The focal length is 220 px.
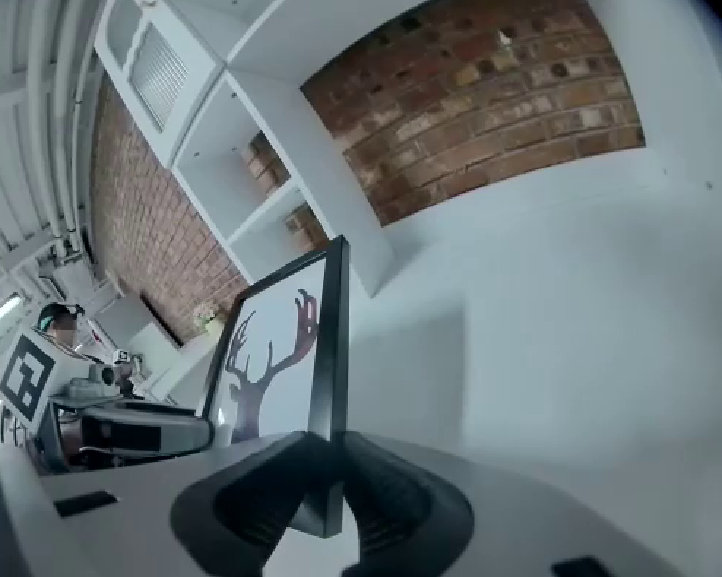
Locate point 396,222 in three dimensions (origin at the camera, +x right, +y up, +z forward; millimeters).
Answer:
(93, 169, 570)

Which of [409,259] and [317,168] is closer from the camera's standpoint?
[317,168]

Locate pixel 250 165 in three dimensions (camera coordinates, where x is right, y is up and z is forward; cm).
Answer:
(-36.9, 44.6, 68.4)

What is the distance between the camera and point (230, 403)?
12.3 cm

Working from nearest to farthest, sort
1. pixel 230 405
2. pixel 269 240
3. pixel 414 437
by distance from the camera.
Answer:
pixel 230 405 → pixel 414 437 → pixel 269 240

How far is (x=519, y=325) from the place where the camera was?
0.655 feet

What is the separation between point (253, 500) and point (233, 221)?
1.960 feet

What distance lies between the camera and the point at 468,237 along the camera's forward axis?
1.511ft

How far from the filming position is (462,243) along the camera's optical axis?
446mm

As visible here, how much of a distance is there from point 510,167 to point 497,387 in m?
0.56

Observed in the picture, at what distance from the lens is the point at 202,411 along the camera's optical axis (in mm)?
126

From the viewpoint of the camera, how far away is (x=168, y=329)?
70.59 inches

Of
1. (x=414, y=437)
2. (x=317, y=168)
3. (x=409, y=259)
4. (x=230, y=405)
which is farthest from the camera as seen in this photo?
(x=409, y=259)

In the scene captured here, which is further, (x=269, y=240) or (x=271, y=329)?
(x=269, y=240)

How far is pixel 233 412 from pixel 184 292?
5.352ft

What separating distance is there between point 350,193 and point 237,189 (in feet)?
1.08

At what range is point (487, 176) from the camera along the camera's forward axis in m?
0.51

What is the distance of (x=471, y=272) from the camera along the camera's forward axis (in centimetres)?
33.2

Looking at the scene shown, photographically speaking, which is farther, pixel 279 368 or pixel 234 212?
pixel 234 212

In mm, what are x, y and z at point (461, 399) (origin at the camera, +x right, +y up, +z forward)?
(85, -88, 163)

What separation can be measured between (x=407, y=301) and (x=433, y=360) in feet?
0.46

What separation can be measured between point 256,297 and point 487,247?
0.38m

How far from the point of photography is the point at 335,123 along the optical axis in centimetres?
55.3
